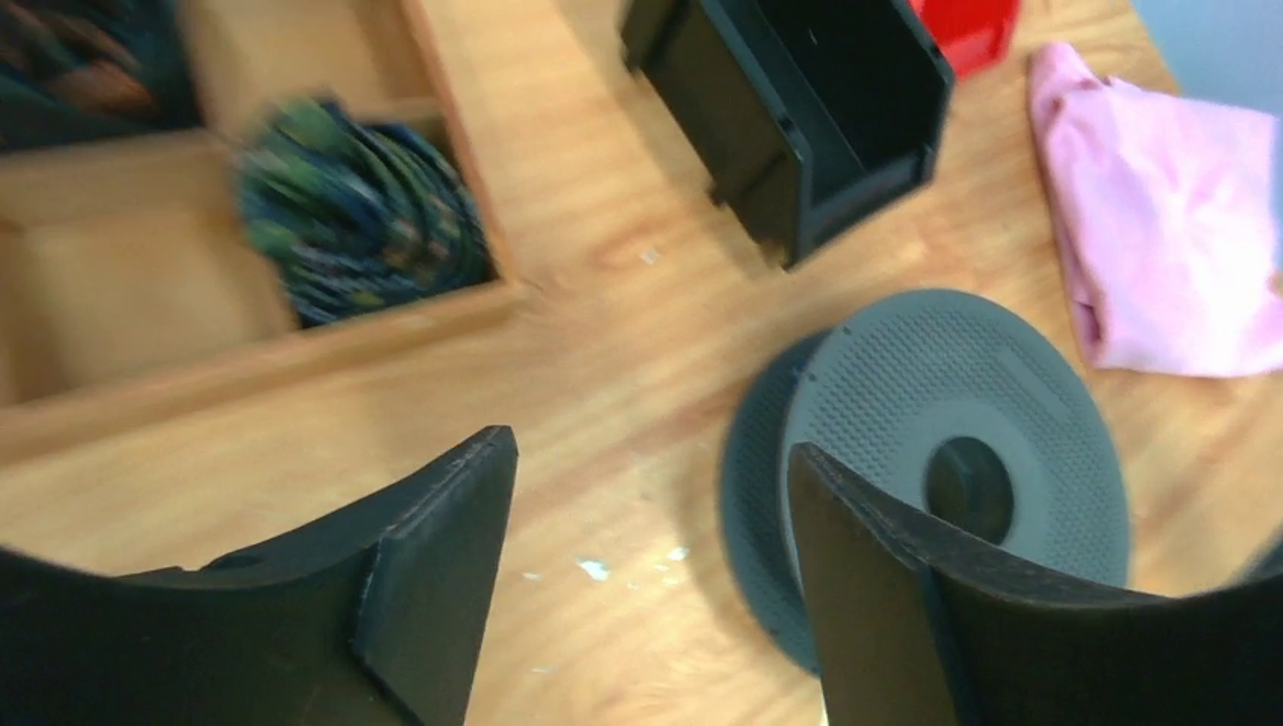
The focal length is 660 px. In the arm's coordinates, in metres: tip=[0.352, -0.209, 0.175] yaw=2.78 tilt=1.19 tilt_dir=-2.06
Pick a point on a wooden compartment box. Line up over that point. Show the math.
Wooden compartment box: pixel (149, 328)
Going straight down, the gripper lands at: (544, 508)
Offset right in the image ≈ -0.165 m
Offset up in the image ≈ 0.062 m
Image right, in the arm's axes = (cos(yaw), sin(yaw)) = (cos(2.78), sin(2.78)) = (-0.935, 0.354)
Image up, in the arm's axes = (-sin(yaw), cos(yaw)) = (-0.354, -0.935)
Move = offset right × image right + offset up × image up = -0.165 × (-0.935, 0.354) + 0.062 × (-0.354, -0.935) = (0.132, -0.116) m
Target = tip + move = (0.352, -0.209) + (0.132, -0.116) = (0.484, -0.325) m
Distance to move = √(0.132² + (-0.116)²) = 0.176 m
Lined up to begin with (within 0.02 m)? 0.176 ≥ 0.02, so no
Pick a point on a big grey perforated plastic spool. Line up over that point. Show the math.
Big grey perforated plastic spool: pixel (932, 374)
Going straight down, the gripper lands at: (544, 508)
Offset right in the image ≈ 0.167 m
Offset up in the image ≈ 0.064 m
Image right, in the arm's axes = (cos(yaw), sin(yaw)) = (cos(2.78), sin(2.78)) = (-0.935, 0.354)
Image up, in the arm's axes = (-sin(yaw), cos(yaw)) = (-0.354, -0.935)
Move = offset right × image right + offset up × image up = 0.167 × (-0.935, 0.354) + 0.064 × (-0.354, -0.935) = (-0.179, -0.001) m
Target = tip + move = (0.352, -0.209) + (-0.179, -0.001) = (0.173, -0.210) m
Distance to move = √((-0.179)² + (-0.001)²) = 0.179 m
Lined up to begin with (within 0.02 m)? 0.179 ≥ 0.02, so no
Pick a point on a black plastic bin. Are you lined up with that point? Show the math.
Black plastic bin: pixel (804, 83)
Going straight down, the gripper lands at: (544, 508)
Offset right in the image ≈ 0.140 m
Offset up in the image ≈ 0.263 m
Image right, in the arm's axes = (cos(yaw), sin(yaw)) = (cos(2.78), sin(2.78)) = (-0.935, 0.354)
Image up, in the arm's axes = (-sin(yaw), cos(yaw)) = (-0.354, -0.935)
Move = offset right × image right + offset up × image up = 0.140 × (-0.935, 0.354) + 0.263 × (-0.354, -0.935) = (-0.224, -0.196) m
Target = tip + move = (0.352, -0.209) + (-0.224, -0.196) = (0.128, -0.405) m
Distance to move = √((-0.224)² + (-0.196)²) = 0.298 m
Lined up (within 0.02 m)? 0.298 ≥ 0.02, so no
